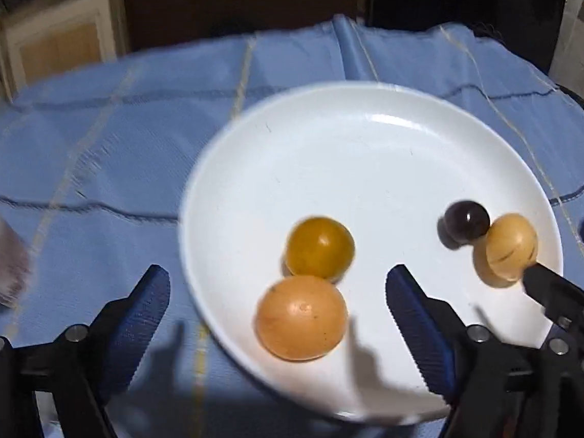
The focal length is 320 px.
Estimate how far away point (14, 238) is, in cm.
16.9
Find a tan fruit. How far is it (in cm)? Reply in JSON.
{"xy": [509, 247], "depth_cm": 14.6}
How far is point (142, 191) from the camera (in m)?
0.237
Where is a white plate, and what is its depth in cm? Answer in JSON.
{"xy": [384, 136], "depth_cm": 25.2}
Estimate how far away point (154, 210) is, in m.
0.224
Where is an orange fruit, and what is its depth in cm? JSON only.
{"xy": [301, 317], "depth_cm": 13.4}
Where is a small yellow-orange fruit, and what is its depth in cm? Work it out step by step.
Position in the image: (319, 248)
Edges: (286, 241), (354, 254)
Apparent span = √((354 − 286)² + (254 − 241)²) = 69 px
Physical span ≈ 3.6 cm
Distance from the camera = focal length × physical span / apparent span = 320 × 3.6 / 69 = 16.7 cm
